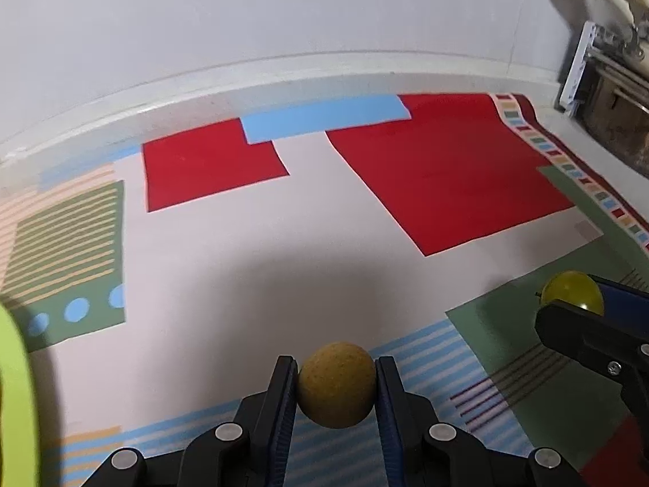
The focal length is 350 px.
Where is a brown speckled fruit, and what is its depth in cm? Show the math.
Pixel: (337, 383)
Edges: (336, 342), (336, 428)
Apparent size = 428 - 342 = 86 px
Real size: about 2.8 cm
Depth = focal length * real size / apparent size = 350 * 2.8 / 86 = 11.4 cm
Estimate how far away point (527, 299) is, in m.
0.185
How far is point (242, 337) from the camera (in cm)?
16.1
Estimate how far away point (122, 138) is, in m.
0.240
